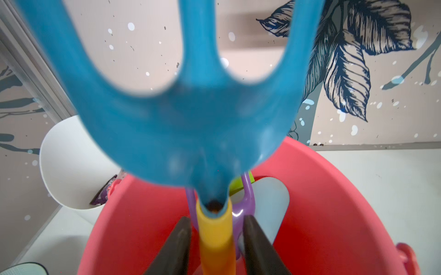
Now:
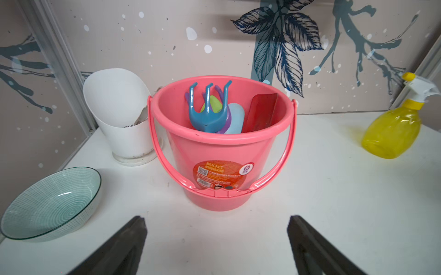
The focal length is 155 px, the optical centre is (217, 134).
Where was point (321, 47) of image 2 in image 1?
[411, 47]
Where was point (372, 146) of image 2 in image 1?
out of view
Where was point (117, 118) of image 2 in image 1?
[102, 169]
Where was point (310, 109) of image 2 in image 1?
[377, 137]
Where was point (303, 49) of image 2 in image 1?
[376, 51]
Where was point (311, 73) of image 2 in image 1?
[386, 87]
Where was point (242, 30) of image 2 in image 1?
[274, 33]
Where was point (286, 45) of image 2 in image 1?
[346, 48]
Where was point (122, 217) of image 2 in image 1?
out of view
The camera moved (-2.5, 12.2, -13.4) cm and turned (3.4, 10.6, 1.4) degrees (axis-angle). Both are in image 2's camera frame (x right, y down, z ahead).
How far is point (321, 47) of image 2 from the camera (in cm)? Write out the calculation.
Match in image 1: (411, 47)
Lens distortion: small, but non-square pixels can throw off triangulation
Depth by eye ≈ 53.4 cm
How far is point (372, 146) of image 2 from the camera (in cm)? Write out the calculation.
Match in image 1: out of view, so can't triangulate
Depth by eye ≈ 41.7 cm
